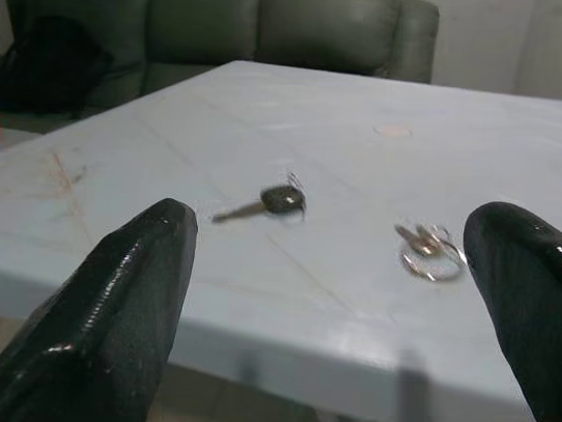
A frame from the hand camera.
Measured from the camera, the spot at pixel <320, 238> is 31.6 cm away.
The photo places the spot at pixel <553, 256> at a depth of 7.1 cm.
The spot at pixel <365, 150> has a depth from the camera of 49.1 cm.
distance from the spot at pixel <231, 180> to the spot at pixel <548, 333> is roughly 34.7 cm
